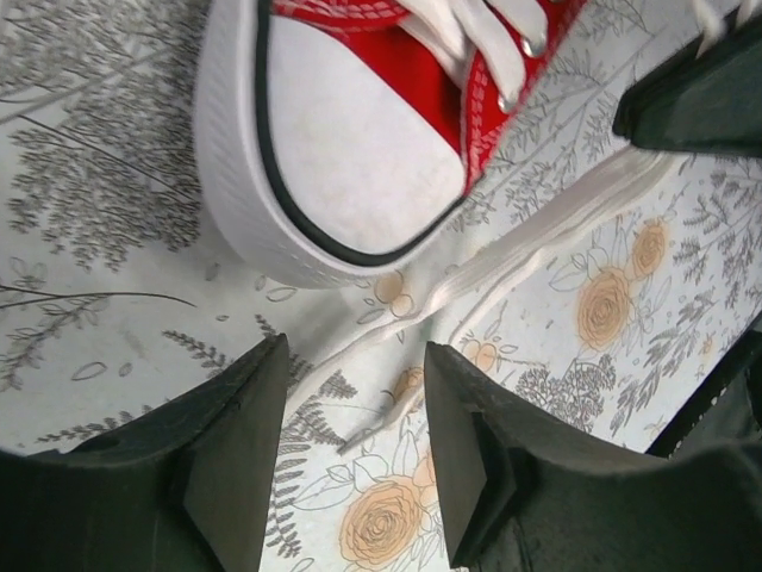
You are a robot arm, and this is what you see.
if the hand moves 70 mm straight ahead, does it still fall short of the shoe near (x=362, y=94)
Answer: no
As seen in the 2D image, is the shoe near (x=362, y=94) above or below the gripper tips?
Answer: above
